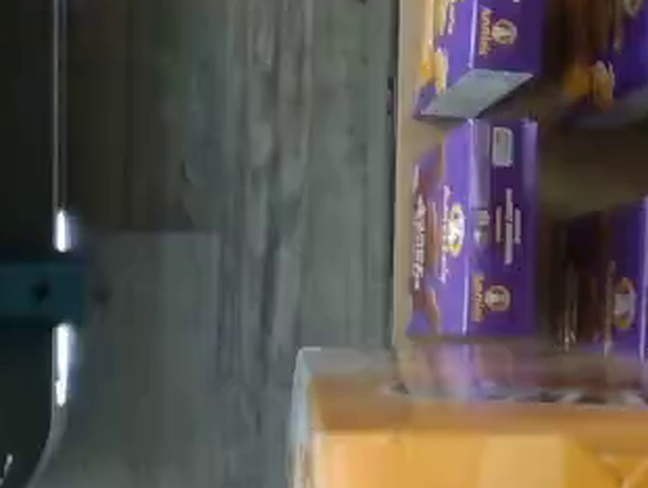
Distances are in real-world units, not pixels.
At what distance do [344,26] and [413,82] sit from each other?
0.377 ft

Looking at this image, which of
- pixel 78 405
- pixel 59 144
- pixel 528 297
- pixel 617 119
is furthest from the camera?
pixel 78 405

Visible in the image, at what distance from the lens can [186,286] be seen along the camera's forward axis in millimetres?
1043

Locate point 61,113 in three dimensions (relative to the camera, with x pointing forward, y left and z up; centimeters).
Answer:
(73.4, 15.3, 7.6)

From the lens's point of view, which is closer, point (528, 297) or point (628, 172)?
point (528, 297)

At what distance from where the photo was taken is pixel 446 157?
869 millimetres

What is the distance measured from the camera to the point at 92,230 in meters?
1.037

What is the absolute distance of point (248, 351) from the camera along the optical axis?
41.12 inches

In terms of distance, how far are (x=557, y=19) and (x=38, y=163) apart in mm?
473

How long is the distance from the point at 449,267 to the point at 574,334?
0.147 metres

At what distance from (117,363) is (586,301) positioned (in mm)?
384

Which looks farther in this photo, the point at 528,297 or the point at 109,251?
the point at 109,251

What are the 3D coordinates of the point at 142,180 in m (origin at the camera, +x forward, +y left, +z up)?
(1.045, 0.151, 0.053)

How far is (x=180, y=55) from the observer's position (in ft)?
3.464

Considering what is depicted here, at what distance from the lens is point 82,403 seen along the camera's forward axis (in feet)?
3.368

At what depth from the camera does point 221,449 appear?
1036 millimetres

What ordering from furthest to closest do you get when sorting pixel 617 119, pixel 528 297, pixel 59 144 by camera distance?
pixel 617 119
pixel 528 297
pixel 59 144

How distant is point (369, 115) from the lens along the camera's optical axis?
42.11 inches

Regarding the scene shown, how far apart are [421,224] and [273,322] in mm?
180

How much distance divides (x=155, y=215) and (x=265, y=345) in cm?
14.1

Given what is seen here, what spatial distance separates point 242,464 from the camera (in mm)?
1037

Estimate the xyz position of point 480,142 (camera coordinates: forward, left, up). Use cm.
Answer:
(80.1, -10.0, 6.5)

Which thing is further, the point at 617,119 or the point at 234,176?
the point at 234,176
